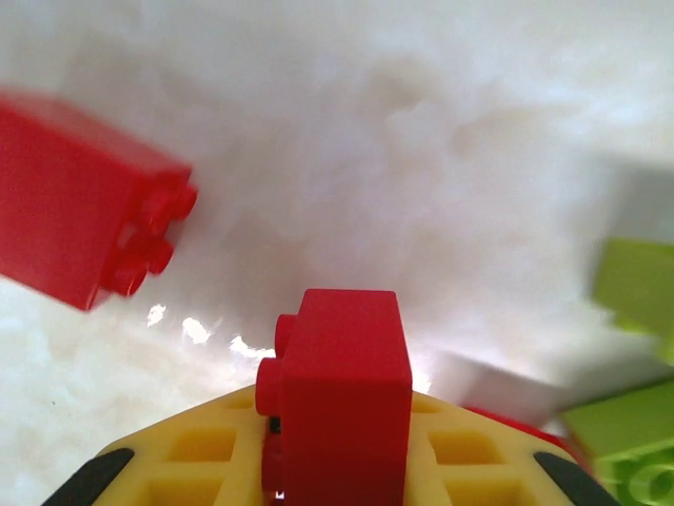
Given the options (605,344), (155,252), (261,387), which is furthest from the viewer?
(605,344)

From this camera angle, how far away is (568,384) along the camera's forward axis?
0.124 meters

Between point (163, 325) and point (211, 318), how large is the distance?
14mm

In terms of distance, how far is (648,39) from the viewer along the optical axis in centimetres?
10.0

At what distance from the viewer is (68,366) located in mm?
120

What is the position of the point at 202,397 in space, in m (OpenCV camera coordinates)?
(-0.038, 0.042, 0.123)

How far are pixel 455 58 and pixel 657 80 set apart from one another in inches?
2.03

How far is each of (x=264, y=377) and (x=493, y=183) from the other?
7.8 cm

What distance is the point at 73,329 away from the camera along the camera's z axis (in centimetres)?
11.7

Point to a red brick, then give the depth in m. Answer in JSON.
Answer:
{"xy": [348, 390], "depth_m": 0.058}

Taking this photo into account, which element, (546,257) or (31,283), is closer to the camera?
(31,283)

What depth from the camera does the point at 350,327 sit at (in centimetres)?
7.2

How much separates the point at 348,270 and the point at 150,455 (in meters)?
0.067

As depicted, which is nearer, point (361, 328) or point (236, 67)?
point (361, 328)

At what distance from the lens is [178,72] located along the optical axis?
0.101m

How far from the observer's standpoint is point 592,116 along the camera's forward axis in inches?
4.12

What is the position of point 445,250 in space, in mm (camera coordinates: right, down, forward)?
(32, -2, 113)

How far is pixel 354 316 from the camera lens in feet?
0.249
